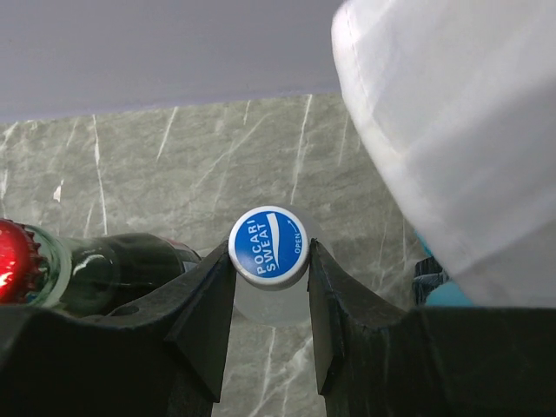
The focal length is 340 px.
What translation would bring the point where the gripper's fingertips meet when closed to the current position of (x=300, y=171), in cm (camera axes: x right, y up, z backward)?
(2.1, 5.5, -20.7)

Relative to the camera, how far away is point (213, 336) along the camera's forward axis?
0.101 meters

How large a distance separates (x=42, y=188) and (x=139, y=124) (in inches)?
4.71

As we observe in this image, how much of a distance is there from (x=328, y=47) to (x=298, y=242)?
10.23 inches

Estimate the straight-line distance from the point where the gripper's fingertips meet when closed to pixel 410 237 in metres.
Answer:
0.228

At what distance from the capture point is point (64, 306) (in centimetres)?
11.6

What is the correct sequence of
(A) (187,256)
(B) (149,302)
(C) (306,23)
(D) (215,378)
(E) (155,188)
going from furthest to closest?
(E) (155,188), (C) (306,23), (A) (187,256), (D) (215,378), (B) (149,302)

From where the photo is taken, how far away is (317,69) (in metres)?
0.351

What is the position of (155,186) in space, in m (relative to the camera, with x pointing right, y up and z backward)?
(-0.133, 0.021, -0.353)

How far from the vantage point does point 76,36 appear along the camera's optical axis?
0.286 m

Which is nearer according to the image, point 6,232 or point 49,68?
point 6,232

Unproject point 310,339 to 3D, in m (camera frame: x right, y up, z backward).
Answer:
(0.024, -0.121, -0.312)

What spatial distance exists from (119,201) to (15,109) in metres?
0.159

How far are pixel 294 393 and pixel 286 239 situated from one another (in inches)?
9.18

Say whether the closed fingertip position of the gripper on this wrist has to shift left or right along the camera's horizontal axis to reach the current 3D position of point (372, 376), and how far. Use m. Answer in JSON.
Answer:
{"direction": "right", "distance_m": 0.019}

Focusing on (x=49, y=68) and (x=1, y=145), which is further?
(x=1, y=145)

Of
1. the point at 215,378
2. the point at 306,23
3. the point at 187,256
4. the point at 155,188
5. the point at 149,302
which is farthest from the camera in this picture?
the point at 155,188

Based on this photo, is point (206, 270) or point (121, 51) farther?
point (121, 51)

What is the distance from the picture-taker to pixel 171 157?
362 mm

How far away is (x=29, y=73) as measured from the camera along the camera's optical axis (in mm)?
320

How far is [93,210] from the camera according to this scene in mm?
347

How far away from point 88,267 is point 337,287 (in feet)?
0.295

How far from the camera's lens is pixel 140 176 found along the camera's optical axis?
1.170 feet

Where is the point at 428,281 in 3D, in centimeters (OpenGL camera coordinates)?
(11.6, -6.1, -27.4)

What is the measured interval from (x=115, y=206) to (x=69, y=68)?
0.447 feet

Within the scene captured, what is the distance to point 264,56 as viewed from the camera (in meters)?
0.327

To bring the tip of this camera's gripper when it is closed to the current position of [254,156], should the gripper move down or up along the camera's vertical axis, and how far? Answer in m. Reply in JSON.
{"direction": "up", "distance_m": 0.071}
